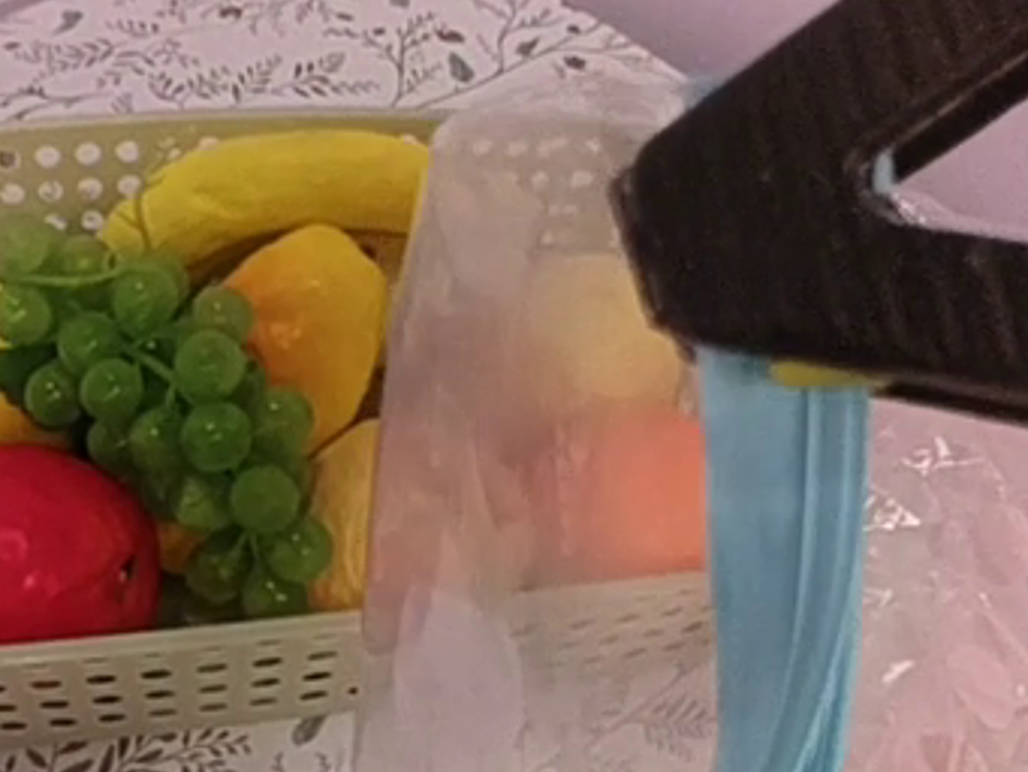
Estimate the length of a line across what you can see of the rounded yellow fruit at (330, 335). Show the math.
True span: about 5.3 cm
Opposite edges: (276, 243), (365, 393)
Span in the image = sqrt((365 - 276)^2 + (393 - 243)^2) = 174 px
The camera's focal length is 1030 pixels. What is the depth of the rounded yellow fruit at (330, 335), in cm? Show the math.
Depth = focal length * true span / span in the image = 1030 * 5.3 / 174 = 31.4 cm
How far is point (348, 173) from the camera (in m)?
0.303
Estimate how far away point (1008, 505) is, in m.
0.288
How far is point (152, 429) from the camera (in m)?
0.263
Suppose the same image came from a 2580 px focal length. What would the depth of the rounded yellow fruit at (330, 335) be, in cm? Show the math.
Depth = focal length * true span / span in the image = 2580 * 5.3 / 174 = 78.6 cm
